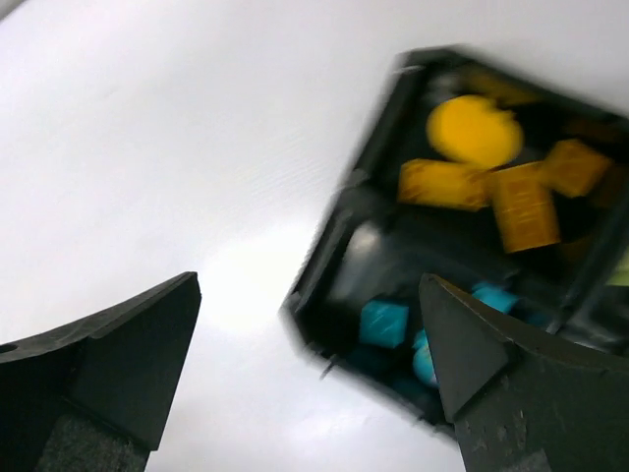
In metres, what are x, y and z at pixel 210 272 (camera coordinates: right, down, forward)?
(-0.117, 0.041, 0.401)

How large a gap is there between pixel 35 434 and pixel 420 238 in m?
0.232

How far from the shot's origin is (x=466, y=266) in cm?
25.8

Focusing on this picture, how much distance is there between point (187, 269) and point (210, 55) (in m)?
0.221

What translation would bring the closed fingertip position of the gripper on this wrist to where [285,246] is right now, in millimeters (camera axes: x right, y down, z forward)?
(-31, -6, 227)

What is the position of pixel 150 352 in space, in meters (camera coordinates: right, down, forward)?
(-0.049, 0.034, 0.109)

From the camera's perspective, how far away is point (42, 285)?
46.5 cm

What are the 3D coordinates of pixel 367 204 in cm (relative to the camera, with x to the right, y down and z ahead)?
(3.2, -2.1, 28.5)

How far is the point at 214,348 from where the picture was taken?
1.330 ft

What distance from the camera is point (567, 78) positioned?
11.91 inches

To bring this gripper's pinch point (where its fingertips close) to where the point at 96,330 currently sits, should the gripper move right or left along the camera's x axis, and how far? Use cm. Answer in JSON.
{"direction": "left", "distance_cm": 4.6}

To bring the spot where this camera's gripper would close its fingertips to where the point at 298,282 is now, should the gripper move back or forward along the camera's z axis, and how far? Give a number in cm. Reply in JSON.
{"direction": "forward", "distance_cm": 19.1}

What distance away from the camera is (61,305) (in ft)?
1.506

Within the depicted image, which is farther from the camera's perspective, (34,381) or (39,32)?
(39,32)

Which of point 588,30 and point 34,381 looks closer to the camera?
point 34,381

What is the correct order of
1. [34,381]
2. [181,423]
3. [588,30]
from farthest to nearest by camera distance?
[181,423] → [588,30] → [34,381]

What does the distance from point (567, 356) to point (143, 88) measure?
0.448m

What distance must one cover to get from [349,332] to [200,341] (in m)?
0.170

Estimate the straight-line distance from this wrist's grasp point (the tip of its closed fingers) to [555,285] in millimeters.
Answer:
182

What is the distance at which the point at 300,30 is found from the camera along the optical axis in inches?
14.16

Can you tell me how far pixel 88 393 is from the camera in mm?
80

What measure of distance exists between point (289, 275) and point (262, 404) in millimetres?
139

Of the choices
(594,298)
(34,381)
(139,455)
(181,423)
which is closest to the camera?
(34,381)

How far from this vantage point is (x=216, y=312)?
402 mm

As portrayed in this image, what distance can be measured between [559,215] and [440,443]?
226 millimetres

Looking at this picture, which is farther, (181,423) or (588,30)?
(181,423)

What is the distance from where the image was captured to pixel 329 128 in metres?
0.357
